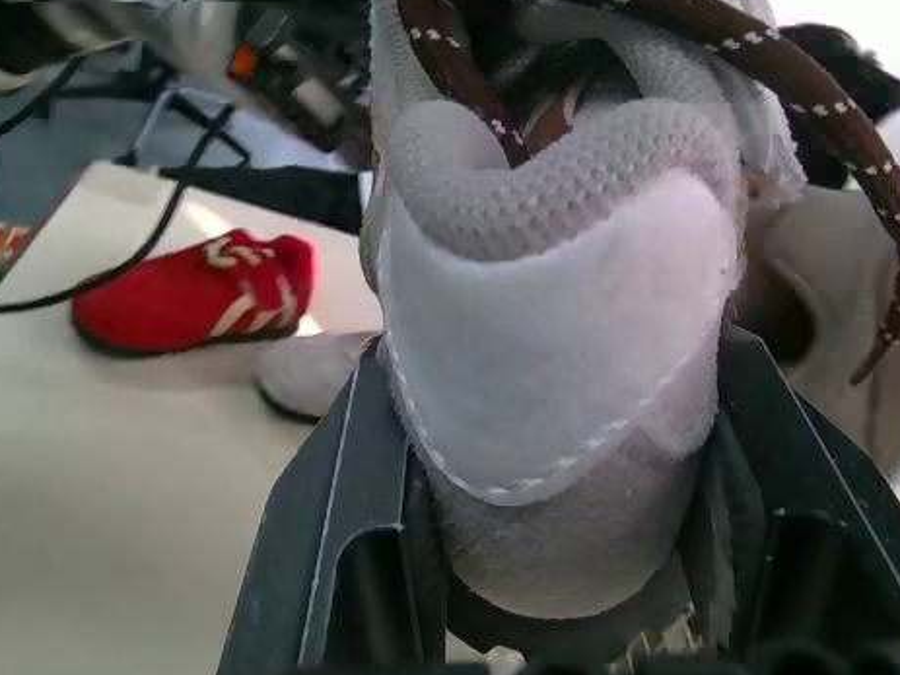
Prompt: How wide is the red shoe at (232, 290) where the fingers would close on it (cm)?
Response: 6.7 cm

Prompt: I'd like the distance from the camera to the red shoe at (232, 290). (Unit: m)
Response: 0.503 m

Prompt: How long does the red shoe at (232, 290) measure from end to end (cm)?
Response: 15.8 cm

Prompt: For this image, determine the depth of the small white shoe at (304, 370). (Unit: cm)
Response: 49.0 cm

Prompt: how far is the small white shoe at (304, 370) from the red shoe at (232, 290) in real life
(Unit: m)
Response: 0.074 m

